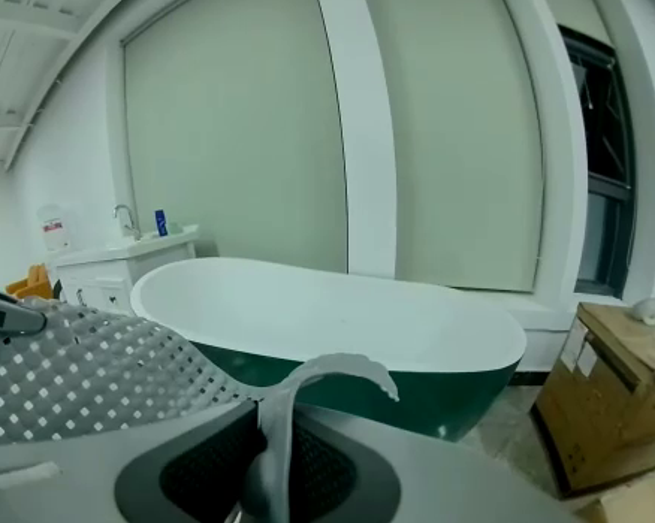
closer to camera (the spot at (341, 235) vs the spot at (385, 172)) ... the spot at (385, 172)
sensor-to-spot at (231, 199) distance ... 45.0 in
the spot at (289, 223) → the spot at (231, 199) length ... 14.0 in
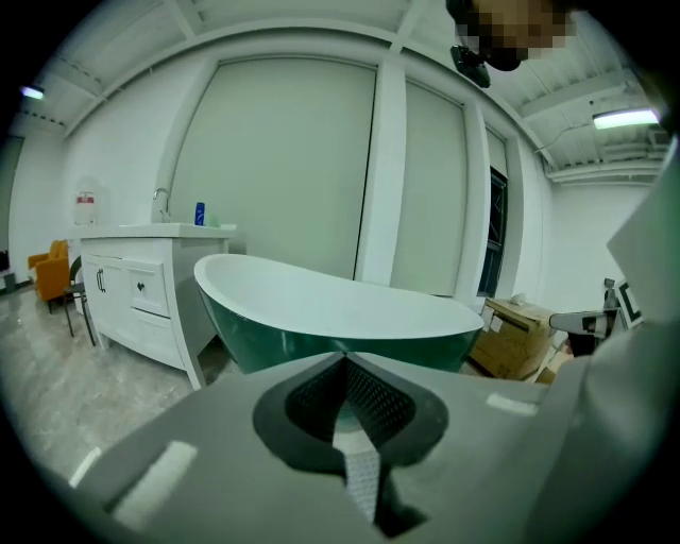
closer to camera (the spot at (412, 172) vs the spot at (209, 378)) ... the spot at (209, 378)
sensor-to-spot at (209, 166) distance ... 31.9 in
the spot at (351, 162) → the spot at (219, 350) length ... 61.3 in
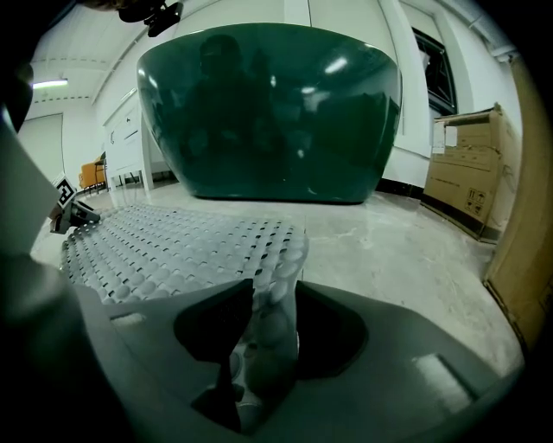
closer to camera (the spot at (324, 130) vs the spot at (197, 167)) ... the spot at (324, 130)
sensor-to-spot at (320, 152) distance ... 12.2 in
the spot at (337, 138) → the spot at (287, 212) length ... 9.2 in
